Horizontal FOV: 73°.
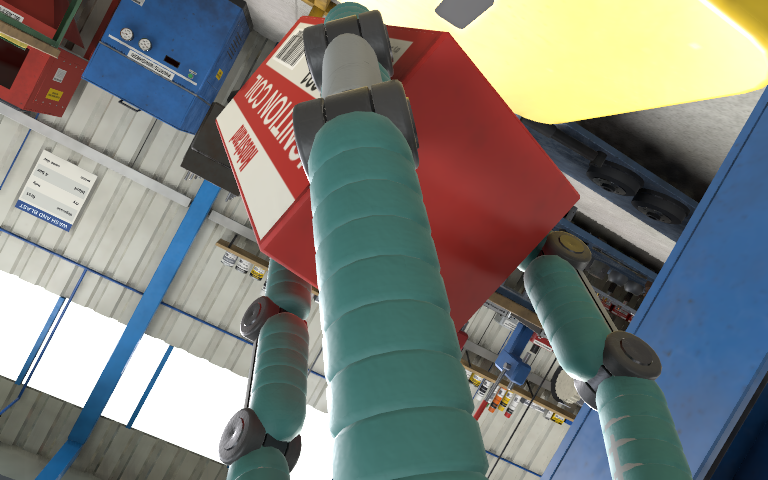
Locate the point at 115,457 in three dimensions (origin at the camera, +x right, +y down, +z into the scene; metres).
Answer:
(-2.273, 1.841, 4.361)

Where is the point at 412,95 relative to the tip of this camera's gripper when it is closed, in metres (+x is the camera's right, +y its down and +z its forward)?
(0.006, -0.015, -0.050)

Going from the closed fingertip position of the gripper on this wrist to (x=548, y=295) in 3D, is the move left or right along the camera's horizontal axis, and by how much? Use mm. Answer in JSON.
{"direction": "right", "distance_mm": 46}

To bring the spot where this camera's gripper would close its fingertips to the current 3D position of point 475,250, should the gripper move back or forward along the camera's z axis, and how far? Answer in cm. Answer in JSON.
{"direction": "back", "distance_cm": 2.4}

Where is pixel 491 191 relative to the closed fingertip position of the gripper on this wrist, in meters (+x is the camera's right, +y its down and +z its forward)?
(0.029, 0.006, -0.031)

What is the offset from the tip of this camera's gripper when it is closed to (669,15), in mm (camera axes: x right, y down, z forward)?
(128, -81, 57)

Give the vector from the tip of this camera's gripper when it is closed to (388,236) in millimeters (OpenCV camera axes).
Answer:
(-1, 19, -114)

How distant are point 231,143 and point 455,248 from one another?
0.109 meters

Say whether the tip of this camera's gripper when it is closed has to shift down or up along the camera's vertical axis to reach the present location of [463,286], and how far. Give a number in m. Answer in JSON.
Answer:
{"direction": "down", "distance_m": 0.034}

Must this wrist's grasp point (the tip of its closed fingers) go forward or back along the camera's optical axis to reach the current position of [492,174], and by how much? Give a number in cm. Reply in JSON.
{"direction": "back", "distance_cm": 3.3}

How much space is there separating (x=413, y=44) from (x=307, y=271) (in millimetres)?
64

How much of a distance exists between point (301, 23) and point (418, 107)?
0.477ft

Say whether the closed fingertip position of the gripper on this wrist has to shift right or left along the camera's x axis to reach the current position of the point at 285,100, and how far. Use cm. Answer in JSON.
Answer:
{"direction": "left", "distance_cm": 3.7}

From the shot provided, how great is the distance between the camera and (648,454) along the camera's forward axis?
0.109 metres

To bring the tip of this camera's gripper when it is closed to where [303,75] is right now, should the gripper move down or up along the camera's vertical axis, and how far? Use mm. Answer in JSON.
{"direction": "up", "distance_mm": 40}

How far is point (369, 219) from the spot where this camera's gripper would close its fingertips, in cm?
11.4

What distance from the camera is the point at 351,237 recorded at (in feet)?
0.202

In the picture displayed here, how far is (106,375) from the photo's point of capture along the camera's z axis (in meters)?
4.167

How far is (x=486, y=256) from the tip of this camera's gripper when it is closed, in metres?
0.044

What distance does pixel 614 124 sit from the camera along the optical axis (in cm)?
213.9
